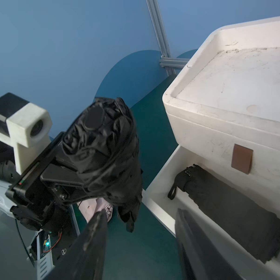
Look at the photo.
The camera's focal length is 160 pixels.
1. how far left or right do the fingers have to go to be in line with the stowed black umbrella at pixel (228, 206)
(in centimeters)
I'd say 13.6 centimeters to the right.
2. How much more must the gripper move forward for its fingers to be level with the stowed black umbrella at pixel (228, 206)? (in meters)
0.104 meters or so.
